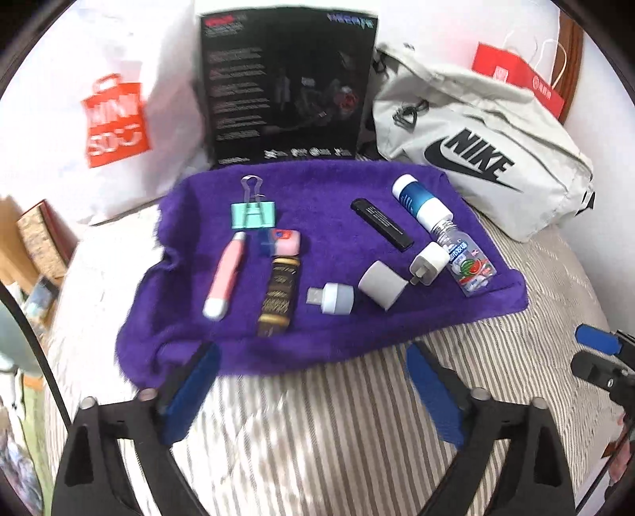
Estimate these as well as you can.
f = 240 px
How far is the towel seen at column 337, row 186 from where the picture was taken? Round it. 28 centimeters
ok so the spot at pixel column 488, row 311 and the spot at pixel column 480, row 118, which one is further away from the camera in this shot the spot at pixel column 480, row 118
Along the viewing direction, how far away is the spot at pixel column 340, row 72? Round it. 22 centimeters
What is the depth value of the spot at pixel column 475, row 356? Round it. 18 centimeters
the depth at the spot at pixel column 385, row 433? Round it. 15 centimeters
